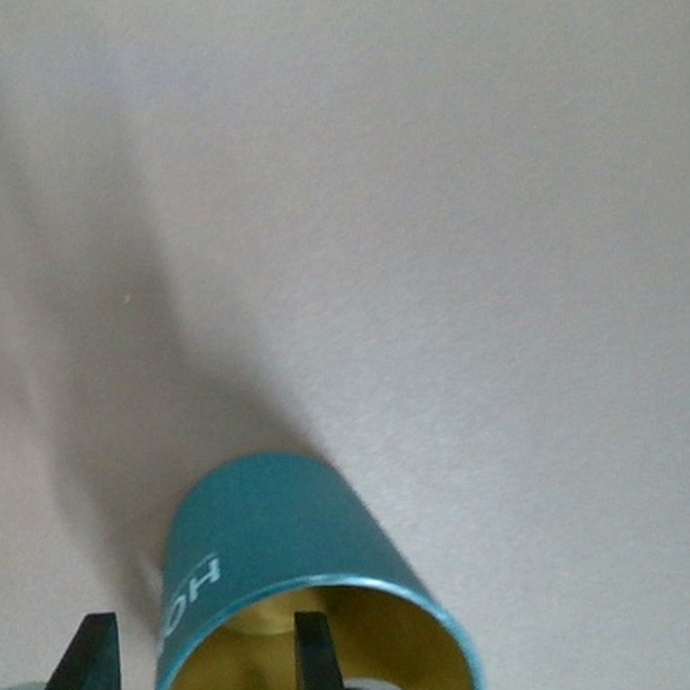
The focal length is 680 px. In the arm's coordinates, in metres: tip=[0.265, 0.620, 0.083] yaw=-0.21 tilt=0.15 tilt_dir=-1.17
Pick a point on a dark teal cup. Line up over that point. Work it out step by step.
Dark teal cup: at (275, 539)
Spot straight below the gripper: (198, 508)
Gap right in the image ≈ 0.018 m
Gap up in the image ≈ 0.021 m, ignoring height (the point only appears below the landing spot because of the viewpoint)
Image right, in the arm's axes = (cos(yaw), sin(yaw)) = (cos(-0.21), sin(-0.21)) = (0.978, -0.208)
Image up, in the arm's axes = (-sin(yaw), cos(yaw)) = (0.208, 0.978)
Move = gap right * image right + gap up * image up = 0.018 * (0.978, -0.208) + 0.021 * (0.208, 0.978) = (0.022, 0.017) m
Goal = tip + move = (0.265, 0.620) + (0.022, 0.017) = (0.287, 0.637) m
Distance to move = sqrt(0.022^2 + 0.017^2) = 0.028 m
Lined up already (within 0.02 m)? 0.028 >= 0.02, so no
